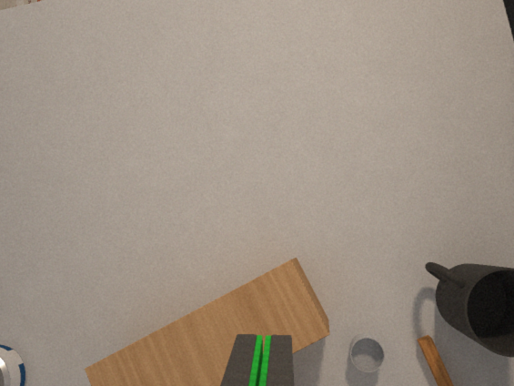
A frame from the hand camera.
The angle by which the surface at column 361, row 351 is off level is 0 deg.
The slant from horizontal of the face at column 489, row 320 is 1 deg.
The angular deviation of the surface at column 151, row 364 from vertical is 90 deg.
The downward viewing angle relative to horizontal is 77 deg.
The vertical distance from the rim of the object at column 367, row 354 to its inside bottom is 2.1 cm.
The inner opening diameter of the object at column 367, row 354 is 3.7 cm.
